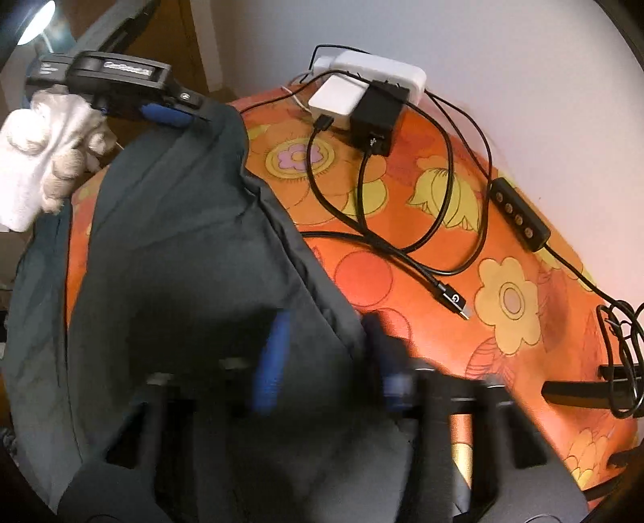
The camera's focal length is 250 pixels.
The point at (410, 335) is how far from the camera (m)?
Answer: About 0.118 metres from the camera.
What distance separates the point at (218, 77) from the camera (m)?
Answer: Maybe 1.003 metres.
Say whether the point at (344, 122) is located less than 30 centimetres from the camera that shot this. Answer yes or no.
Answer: yes
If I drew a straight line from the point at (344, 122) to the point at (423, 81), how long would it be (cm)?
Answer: Around 8.6 centimetres, point to point.
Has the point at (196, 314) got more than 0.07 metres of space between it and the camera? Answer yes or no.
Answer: yes
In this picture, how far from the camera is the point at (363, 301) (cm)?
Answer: 12.8 centimetres from the camera.
